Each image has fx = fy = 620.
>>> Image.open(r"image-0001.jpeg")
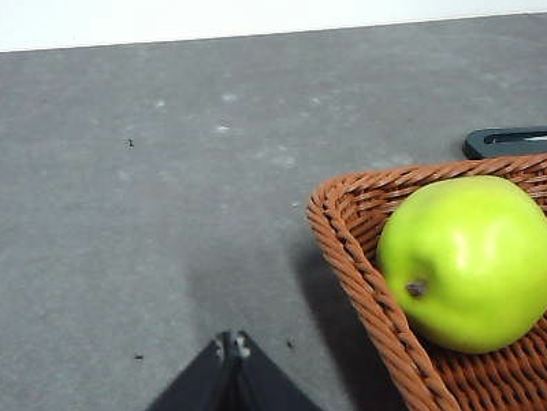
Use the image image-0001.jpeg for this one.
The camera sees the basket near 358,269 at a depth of 249 mm.
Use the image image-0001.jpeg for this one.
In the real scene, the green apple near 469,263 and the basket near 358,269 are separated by 41 mm, point to point.
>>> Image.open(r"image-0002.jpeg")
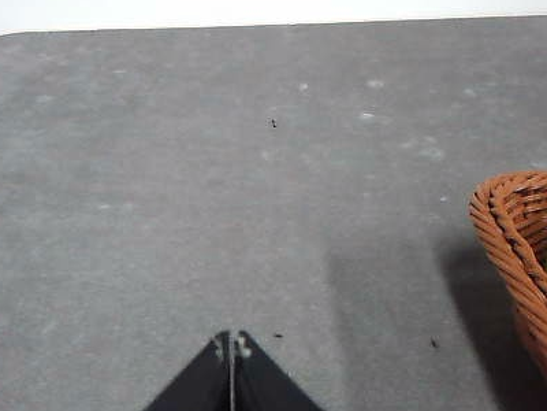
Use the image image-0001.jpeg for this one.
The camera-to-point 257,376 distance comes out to 107 mm.
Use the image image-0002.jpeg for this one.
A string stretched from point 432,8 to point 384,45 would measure 113 mm.
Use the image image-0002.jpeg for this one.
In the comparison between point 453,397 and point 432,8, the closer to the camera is point 453,397.
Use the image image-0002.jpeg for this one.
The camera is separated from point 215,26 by 740 mm.
